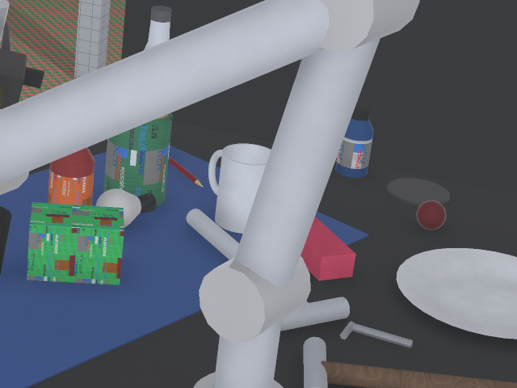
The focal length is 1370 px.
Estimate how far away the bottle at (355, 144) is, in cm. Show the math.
Actual size: about 11.0 cm
Endpoints: (350, 176), (361, 106)
Size in the image = sqrt((361 - 350)^2 + (176 - 106)^2) = 71 px
Distance from the camera = focal length * actual size / size in the image = 1370 * 11.0 / 71 = 212.3 cm
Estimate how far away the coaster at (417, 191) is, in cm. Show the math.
Actual size: about 9.6 cm
Endpoints: (387, 187), (449, 197)
Size in the image = sqrt((449 - 387)^2 + (197 - 187)^2) = 63 px
Distance from the camera = focal length * actual size / size in the image = 1370 * 9.6 / 63 = 208.8 cm
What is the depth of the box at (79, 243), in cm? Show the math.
Actual size: about 11.4 cm
Endpoints: (29, 241), (122, 246)
Size in the image = sqrt((122 - 29)^2 + (246 - 241)^2) = 93 px
Distance from the camera = focal length * actual size / size in the image = 1370 * 11.4 / 93 = 167.9 cm
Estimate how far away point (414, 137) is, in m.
2.21
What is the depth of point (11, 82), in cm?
136.4
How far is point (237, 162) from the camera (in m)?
1.86
